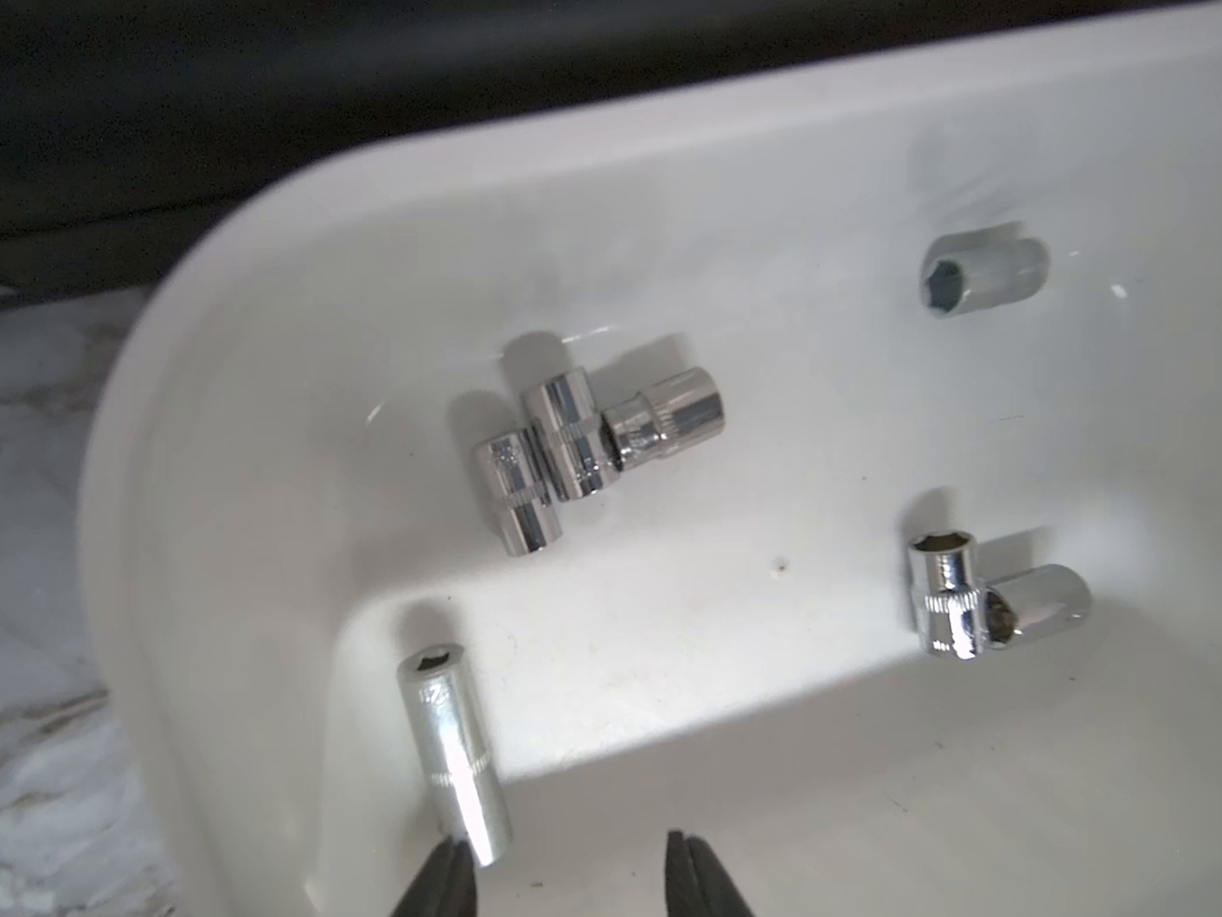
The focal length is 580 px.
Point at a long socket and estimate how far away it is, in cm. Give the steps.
Location: (454, 754)
Edges: (427, 647), (488, 866)
Span in the image = sqrt((488 - 427)**2 + (866 - 647)**2) = 227 px
Actual span ~ 5.3 cm
Distance from the camera = focal length * actual span / span in the image = 580 * 5.3 / 227 = 13.5 cm
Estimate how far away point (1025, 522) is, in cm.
16.9
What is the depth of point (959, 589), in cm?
15.9
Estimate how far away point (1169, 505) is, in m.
0.165
